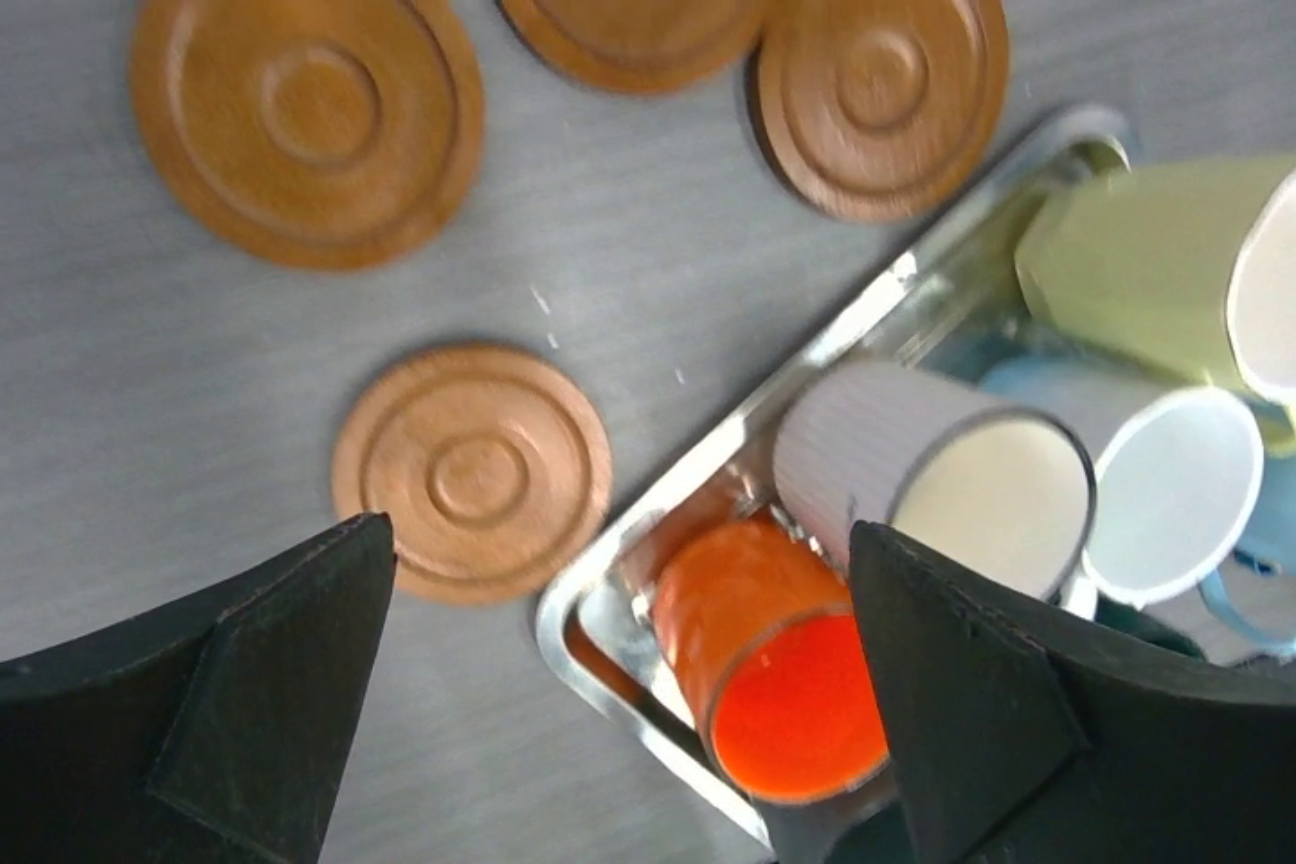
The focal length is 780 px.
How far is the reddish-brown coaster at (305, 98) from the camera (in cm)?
24.6
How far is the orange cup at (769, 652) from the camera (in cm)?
30.9
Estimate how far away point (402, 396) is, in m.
0.29
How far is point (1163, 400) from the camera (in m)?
0.28
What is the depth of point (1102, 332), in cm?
30.5
